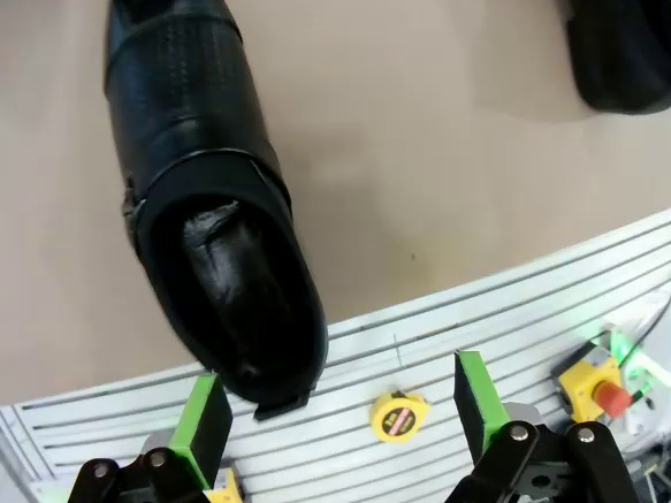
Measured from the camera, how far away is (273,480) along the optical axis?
0.455 metres

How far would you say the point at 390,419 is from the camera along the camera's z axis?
0.435 meters

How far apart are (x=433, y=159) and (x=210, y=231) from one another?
0.527 ft

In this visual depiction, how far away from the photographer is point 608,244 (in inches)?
18.04

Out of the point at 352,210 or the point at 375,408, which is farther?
the point at 375,408

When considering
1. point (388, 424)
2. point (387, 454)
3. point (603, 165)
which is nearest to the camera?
point (603, 165)

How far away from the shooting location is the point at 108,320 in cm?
25.1

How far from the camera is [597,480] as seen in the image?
0.071 meters

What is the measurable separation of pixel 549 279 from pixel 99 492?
489 mm

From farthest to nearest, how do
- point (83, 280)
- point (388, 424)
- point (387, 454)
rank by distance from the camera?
point (387, 454)
point (388, 424)
point (83, 280)

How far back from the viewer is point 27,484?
404mm

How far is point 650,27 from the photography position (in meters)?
0.185

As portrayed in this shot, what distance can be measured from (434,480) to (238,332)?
455 mm

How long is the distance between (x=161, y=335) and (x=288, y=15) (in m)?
0.223

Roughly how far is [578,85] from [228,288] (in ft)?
0.954

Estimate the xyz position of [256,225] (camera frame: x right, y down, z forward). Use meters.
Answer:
(-0.032, -0.011, 0.168)

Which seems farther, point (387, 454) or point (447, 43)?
point (387, 454)

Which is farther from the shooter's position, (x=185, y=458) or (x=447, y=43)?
(x=447, y=43)

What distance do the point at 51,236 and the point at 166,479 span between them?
219 millimetres

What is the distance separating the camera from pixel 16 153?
0.218m

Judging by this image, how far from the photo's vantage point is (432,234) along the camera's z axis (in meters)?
0.275

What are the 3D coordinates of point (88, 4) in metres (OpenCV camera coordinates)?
(-0.164, -0.165, 0.207)

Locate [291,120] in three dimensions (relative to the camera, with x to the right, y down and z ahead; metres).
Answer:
(-0.027, -0.080, 0.246)
